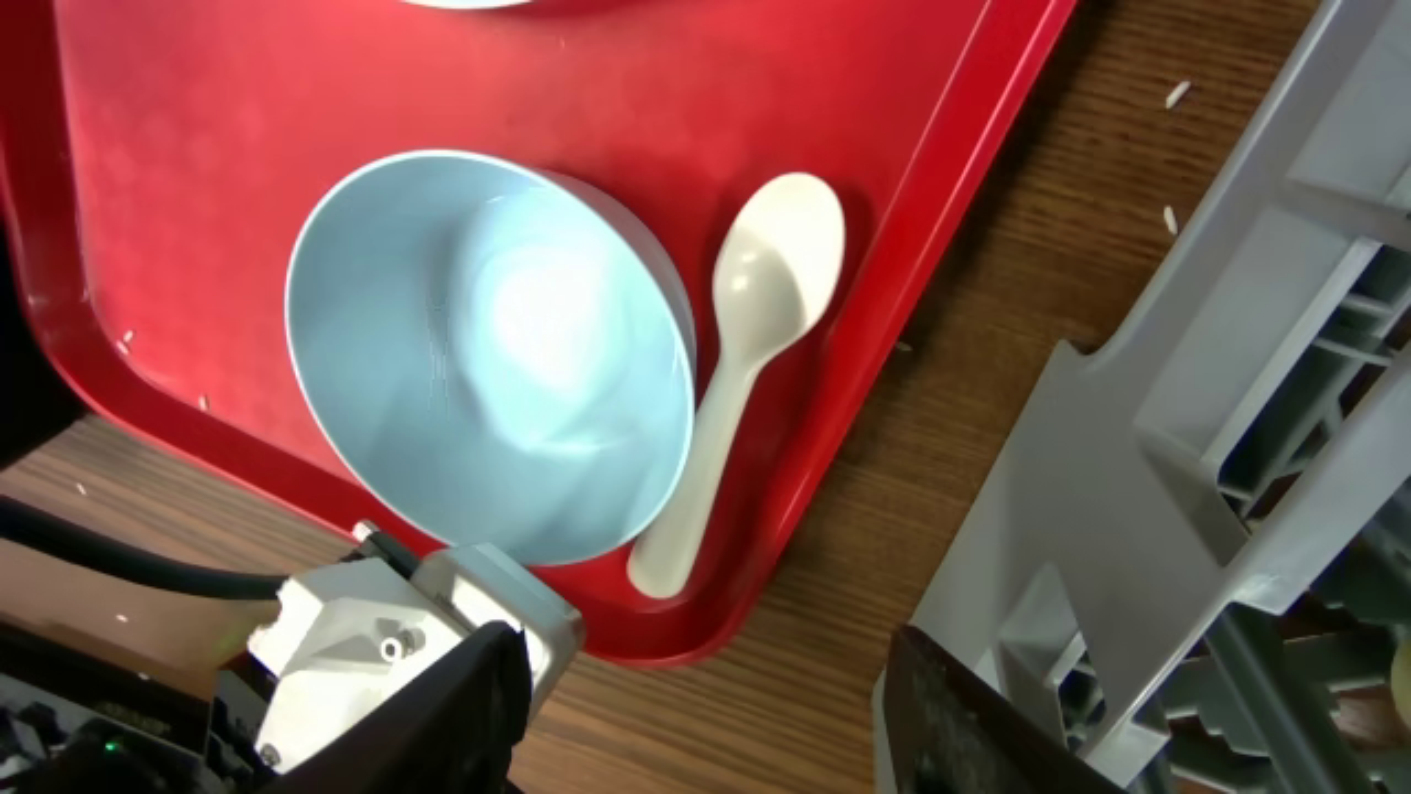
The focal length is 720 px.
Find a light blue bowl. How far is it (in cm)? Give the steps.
Position in the image: (497, 356)
Edges: (441, 538), (537, 175)
Size in the image = √((537 − 441)² + (538 − 175)²) = 375 px
Real size ≈ 11.1 cm
Distance from the camera = focal length × real size / size in the image = 720 × 11.1 / 375 = 21.3 cm
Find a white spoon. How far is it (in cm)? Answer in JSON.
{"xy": [739, 376], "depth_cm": 20.8}
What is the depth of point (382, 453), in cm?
21.8
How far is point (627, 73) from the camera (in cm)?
19.0
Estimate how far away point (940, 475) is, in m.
0.220
